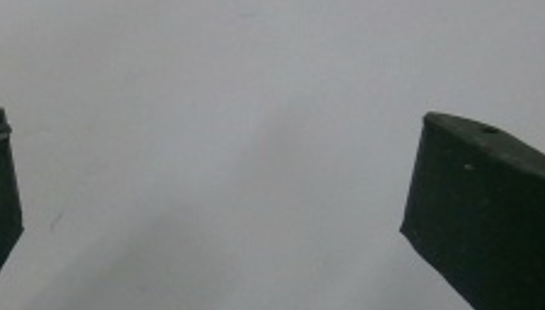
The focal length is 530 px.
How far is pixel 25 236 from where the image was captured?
0.128 m

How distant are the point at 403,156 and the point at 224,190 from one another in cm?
5.6

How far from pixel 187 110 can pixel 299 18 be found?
52 mm

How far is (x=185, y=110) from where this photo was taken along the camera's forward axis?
0.155 m

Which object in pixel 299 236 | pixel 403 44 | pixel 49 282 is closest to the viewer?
pixel 49 282

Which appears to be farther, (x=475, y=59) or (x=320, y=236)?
(x=475, y=59)

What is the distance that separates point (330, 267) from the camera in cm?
14.5

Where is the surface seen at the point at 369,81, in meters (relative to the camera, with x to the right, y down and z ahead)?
(0.029, -0.023, 0.175)

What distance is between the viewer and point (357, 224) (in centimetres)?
15.2

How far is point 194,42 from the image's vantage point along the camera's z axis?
0.546 feet

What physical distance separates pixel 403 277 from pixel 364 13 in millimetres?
89

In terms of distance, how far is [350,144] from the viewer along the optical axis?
16.3 cm

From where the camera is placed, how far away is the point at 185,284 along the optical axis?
0.436ft

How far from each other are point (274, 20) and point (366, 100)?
4.0 centimetres

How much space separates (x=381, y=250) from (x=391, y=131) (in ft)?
0.125

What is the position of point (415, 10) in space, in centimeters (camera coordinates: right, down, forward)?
(4.7, -4.8, 19.2)

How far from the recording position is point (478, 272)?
0.310 ft

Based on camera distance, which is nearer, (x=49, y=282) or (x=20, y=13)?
(x=49, y=282)

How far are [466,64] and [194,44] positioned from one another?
8.9cm

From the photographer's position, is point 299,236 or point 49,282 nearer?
point 49,282

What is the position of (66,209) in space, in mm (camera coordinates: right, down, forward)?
(-55, 14, 134)

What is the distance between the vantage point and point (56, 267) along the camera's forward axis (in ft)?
0.415

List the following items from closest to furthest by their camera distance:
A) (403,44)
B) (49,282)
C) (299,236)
(49,282) → (299,236) → (403,44)
